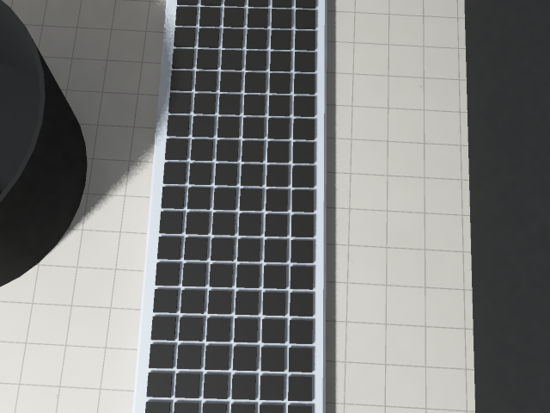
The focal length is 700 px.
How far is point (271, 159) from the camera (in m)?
0.520
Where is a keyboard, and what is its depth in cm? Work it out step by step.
Location: (237, 212)
Edges: (150, 206), (326, 206)
Size in the image = 326 - 150 = 176 px
True size: about 12.9 cm
Depth = focal length * true size / size in the image = 700 * 12.9 / 176 = 51.3 cm
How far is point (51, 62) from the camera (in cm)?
56.2
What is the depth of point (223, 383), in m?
0.472
